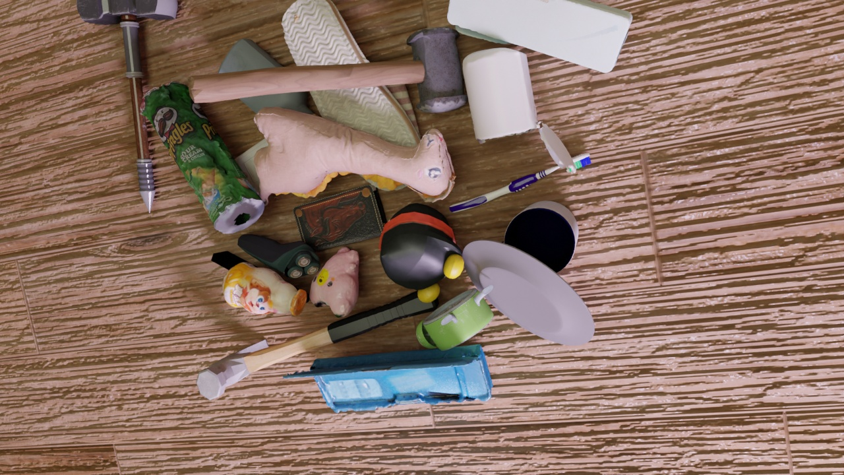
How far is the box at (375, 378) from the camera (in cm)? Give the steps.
Edges: (284, 378), (487, 361)
Actual span across the view ≈ 25.9 cm
Span in the image = √((487 − 284)² + (378 − 361)²) = 204 px
Focal length ≈ 610 px
Distance from the camera = focal length × actual span / span in the image = 610 × 25.9 / 204 = 77.4 cm
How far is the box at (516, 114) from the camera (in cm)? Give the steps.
Edges: (513, 49), (569, 172)
Actual span across the view ≈ 15.8 cm
Span in the image = √((569 − 513)² + (172 − 49)²) = 135 px
Distance from the camera = focal length × actual span / span in the image = 610 × 15.8 / 135 = 71.4 cm
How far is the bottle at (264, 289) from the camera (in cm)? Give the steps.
Edges: (223, 281), (306, 302)
Actual span across the view ≈ 11.5 cm
Span in the image = √((306 − 223)² + (302 − 281)²) = 86 px
Distance from the camera = focal length × actual span / span in the image = 610 × 11.5 / 86 = 81.6 cm
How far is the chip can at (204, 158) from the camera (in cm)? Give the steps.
Edges: (154, 88), (246, 228)
Actual span across the view ≈ 22.8 cm
Span in the image = √((246 − 154)² + (228 − 88)²) = 168 px
Distance from the camera = focal length × actual span / span in the image = 610 × 22.8 / 168 = 82.8 cm
